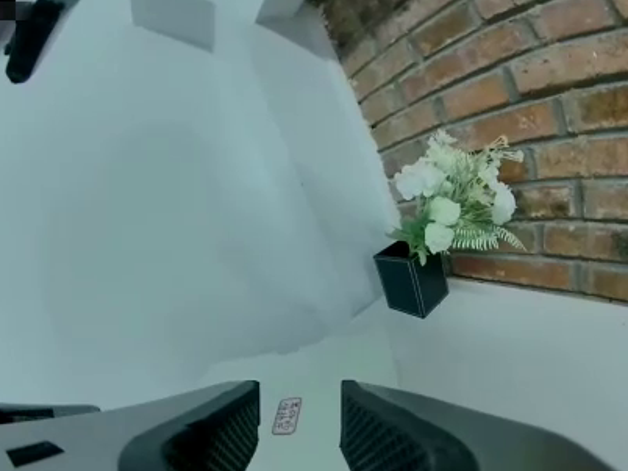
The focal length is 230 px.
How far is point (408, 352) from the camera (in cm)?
34.4
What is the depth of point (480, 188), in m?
0.254
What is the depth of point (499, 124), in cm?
26.6
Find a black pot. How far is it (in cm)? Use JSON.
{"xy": [413, 287], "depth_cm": 38.3}
